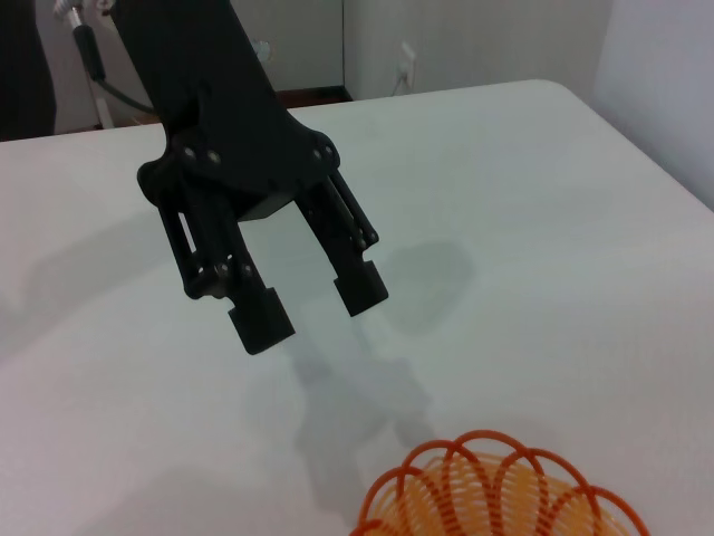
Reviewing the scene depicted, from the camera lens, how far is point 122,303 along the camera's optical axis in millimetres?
455

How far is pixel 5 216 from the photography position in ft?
1.714

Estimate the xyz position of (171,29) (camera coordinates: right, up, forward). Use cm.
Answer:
(-6.8, 8.5, 24.0)

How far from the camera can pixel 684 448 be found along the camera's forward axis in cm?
38.5

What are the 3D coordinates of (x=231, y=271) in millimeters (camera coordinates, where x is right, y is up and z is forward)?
(-45, -1, 228)

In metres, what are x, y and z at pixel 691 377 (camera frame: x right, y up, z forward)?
(0.204, -0.067, 0.426)

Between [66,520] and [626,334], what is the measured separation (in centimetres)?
35.1

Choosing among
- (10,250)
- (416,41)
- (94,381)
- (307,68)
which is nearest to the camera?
(94,381)

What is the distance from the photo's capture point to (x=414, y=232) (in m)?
0.528

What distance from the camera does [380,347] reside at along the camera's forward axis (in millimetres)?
433

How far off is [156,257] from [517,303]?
0.852 feet

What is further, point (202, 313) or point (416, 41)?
point (416, 41)

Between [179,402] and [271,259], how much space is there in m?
0.138

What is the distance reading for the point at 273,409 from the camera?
1.292ft

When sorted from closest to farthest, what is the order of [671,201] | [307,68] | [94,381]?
[94,381] < [671,201] < [307,68]

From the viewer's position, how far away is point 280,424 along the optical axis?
386mm

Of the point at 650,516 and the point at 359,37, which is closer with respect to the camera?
the point at 650,516

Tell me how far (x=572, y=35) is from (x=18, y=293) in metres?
0.619

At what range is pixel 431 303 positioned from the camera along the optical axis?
46.7 cm

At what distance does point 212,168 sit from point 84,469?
8.32 inches

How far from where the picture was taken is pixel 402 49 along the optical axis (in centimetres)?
142.3

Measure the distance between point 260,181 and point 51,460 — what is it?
8.63 inches

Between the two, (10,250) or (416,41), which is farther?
(416,41)
